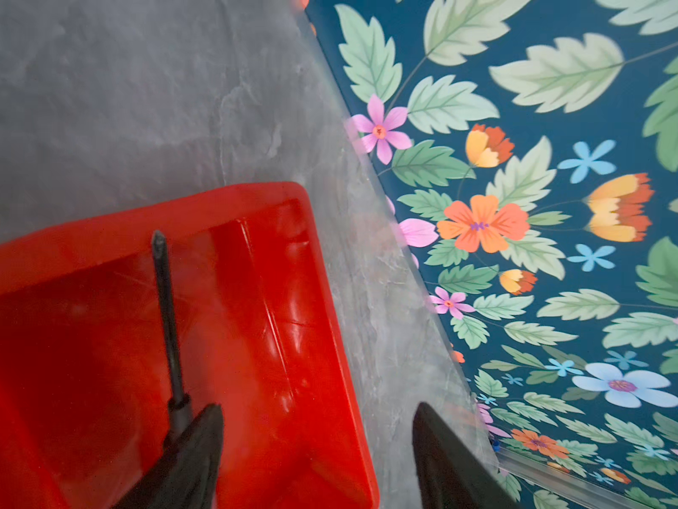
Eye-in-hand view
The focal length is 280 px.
the depth at point (46, 412), in meters?
0.108
the depth at point (217, 179), in meters?
0.166
the depth at point (457, 325), in meters?
0.405
the depth at point (444, 401), in meters?
0.412
the depth at point (412, 359), in meters?
0.344
the depth at point (461, 470), in meters?
0.067
How far away from the viewer does point (257, 161) sit, in meters?
0.187
